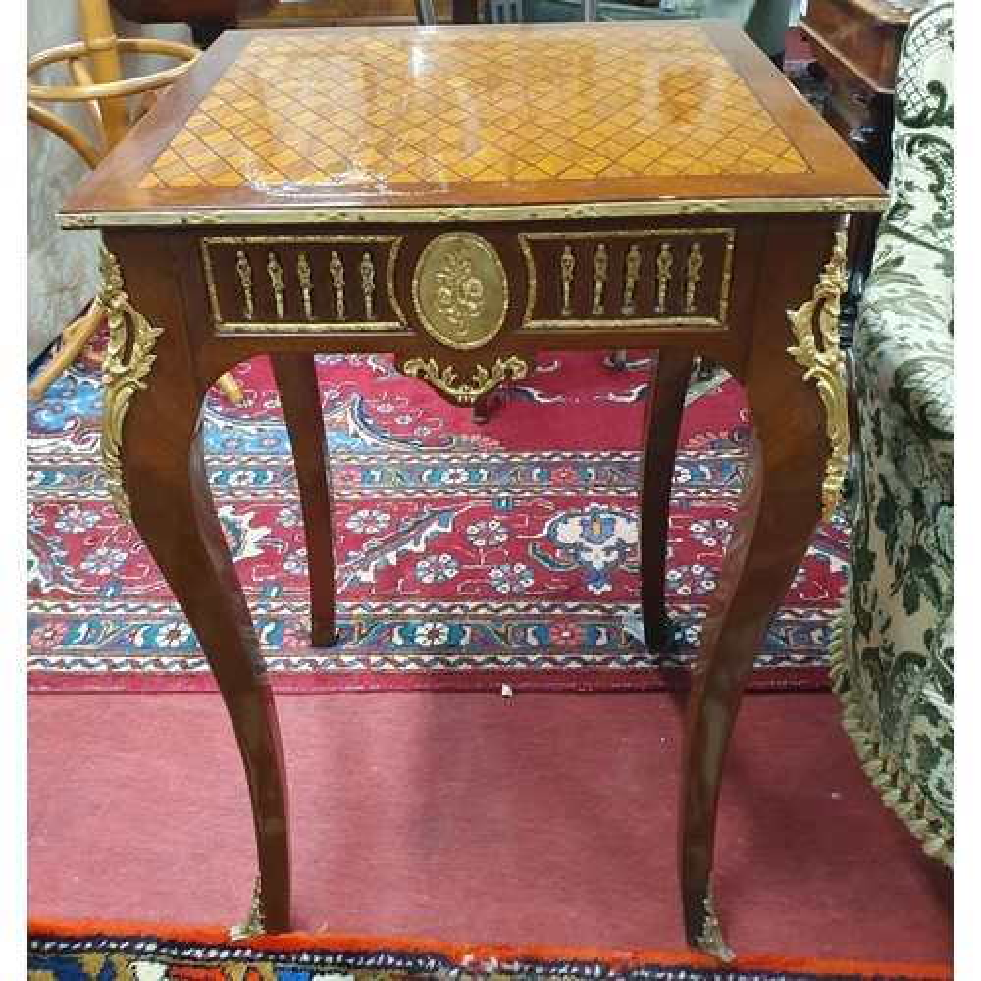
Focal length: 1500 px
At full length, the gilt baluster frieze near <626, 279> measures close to 13.3 centimeters.
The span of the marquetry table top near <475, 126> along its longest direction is 53.4 centimeters.
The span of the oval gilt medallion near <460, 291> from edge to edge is 6.3 centimeters.
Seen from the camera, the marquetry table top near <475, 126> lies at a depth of 107.5 centimeters.
